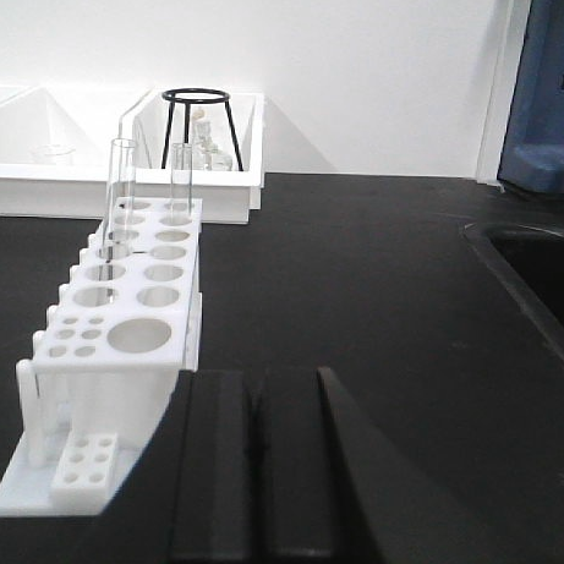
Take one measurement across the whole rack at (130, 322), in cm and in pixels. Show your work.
Actual size ≈ 24.2 cm
Edge pixels: (24, 515), (198, 200)
Size in the image = √((198 − 24)² + (515 − 200)²) = 360 px
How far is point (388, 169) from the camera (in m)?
0.867
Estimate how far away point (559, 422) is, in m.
0.387
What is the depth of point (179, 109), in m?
0.729
